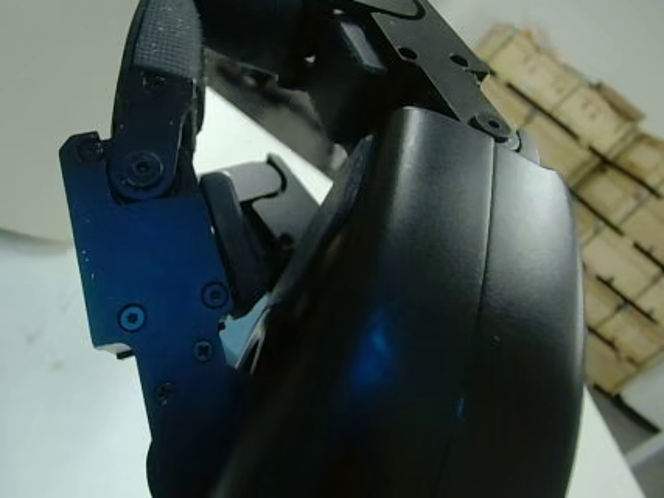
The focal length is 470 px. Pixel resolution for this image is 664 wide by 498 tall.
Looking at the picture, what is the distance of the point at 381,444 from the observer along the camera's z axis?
0.177 feet

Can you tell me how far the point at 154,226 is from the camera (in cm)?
7.1

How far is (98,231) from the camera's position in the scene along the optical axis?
69 millimetres

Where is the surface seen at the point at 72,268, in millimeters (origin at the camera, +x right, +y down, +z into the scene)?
(-139, 11, 235)

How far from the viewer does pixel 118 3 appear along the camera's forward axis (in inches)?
6.78

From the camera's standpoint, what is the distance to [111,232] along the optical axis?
0.070m

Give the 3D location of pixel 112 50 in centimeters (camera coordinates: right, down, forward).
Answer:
(-9.3, -8.5, 18.4)

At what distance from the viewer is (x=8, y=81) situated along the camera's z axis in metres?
0.176

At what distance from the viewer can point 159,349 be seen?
0.069m

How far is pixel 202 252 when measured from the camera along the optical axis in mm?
73

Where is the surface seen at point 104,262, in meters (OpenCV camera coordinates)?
(-0.035, 0.002, 0.069)

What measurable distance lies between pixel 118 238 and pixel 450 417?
0.052 metres

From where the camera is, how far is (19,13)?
16.1cm
